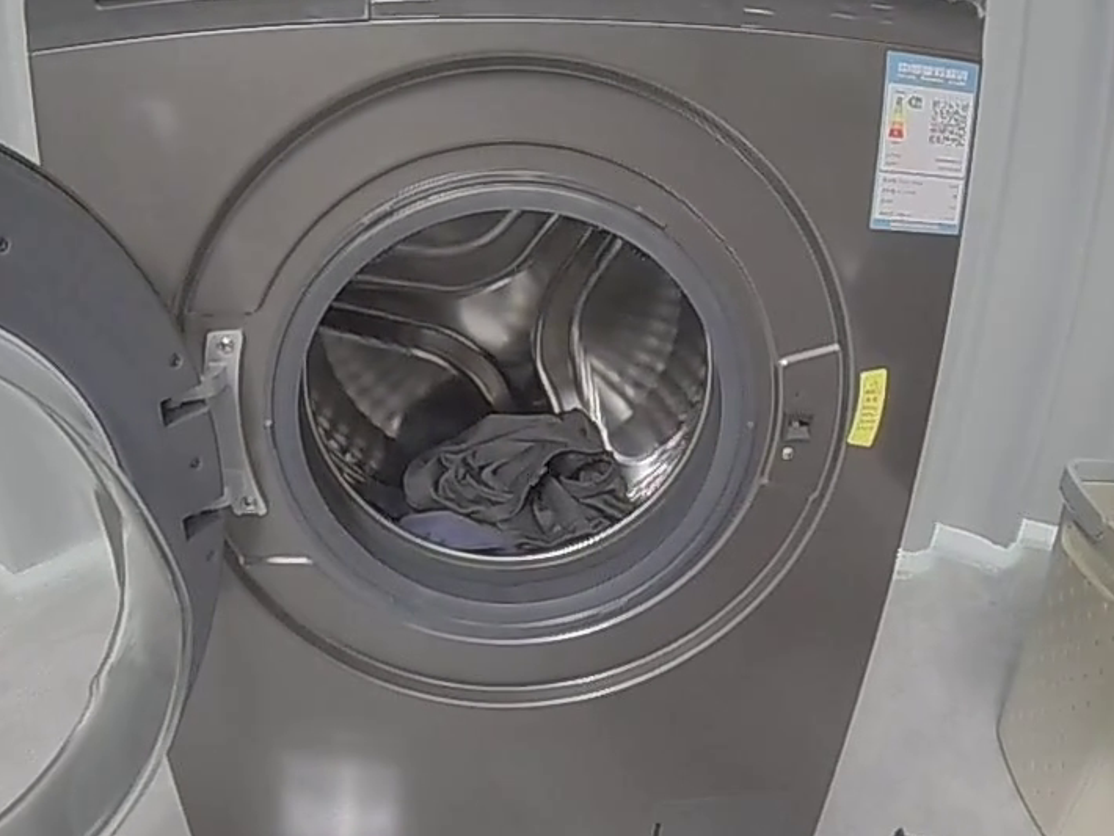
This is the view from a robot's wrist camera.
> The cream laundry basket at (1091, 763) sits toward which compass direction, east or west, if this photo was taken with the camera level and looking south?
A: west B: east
A: west
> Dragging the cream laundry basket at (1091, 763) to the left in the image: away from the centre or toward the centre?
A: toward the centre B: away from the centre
A: toward the centre
